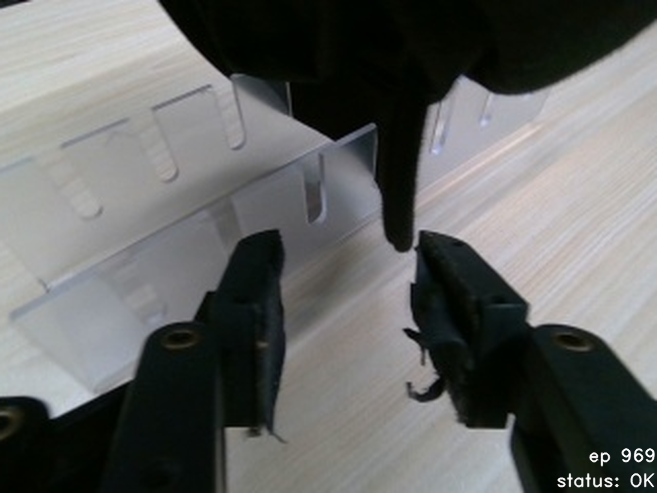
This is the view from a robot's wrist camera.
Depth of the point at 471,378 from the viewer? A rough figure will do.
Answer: Roughly 80 mm from the viewpoint.
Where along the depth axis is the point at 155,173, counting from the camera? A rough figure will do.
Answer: It's about 203 mm away.
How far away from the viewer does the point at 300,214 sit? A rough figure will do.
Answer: About 189 mm from the camera.
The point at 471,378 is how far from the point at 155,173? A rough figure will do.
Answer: approx 172 mm
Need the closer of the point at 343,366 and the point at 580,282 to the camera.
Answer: The point at 343,366 is nearer.
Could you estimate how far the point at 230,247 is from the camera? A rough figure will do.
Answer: I'd estimate 170 mm.
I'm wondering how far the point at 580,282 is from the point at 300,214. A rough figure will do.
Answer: It's about 142 mm.
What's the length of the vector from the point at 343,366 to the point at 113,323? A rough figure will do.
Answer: Just about 94 mm.
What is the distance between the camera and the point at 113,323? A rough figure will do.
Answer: 156 mm.
